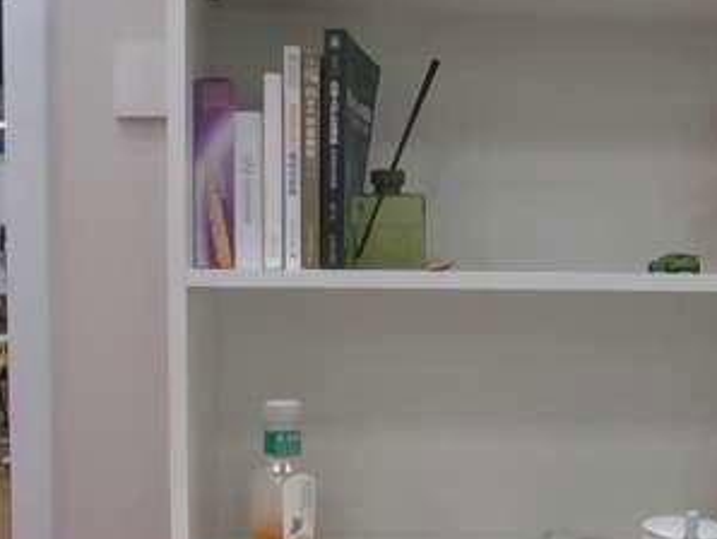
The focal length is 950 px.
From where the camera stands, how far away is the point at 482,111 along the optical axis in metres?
1.225

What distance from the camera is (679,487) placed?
4.033 feet

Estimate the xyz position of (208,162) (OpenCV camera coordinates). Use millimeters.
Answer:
(-161, -112, 1034)

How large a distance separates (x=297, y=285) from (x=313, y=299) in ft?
0.764

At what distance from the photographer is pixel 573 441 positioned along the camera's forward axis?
1225mm

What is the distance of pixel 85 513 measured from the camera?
47.82 inches

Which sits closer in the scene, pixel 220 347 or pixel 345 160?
pixel 345 160

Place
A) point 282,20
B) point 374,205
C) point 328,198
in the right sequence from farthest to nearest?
point 282,20 > point 374,205 > point 328,198

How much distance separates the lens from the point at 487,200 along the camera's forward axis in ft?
4.018

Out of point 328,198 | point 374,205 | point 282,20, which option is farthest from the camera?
point 282,20

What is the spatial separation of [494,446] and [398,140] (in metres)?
0.413

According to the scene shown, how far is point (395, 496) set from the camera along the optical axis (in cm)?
121.8

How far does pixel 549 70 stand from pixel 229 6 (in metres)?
0.408

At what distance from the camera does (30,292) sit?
1.201m

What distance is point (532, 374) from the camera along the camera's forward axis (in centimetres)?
122.4

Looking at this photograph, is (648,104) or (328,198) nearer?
(328,198)

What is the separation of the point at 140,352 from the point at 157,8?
0.432 m

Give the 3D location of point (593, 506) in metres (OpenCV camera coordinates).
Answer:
(0.310, 0.314, 1.226)

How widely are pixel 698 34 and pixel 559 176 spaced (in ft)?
0.838

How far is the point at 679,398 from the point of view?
123.0 cm

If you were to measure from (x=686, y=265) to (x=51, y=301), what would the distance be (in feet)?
2.554

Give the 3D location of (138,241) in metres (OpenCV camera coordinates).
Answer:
(-0.279, -0.033, 1.219)

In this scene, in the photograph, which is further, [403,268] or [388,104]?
[388,104]
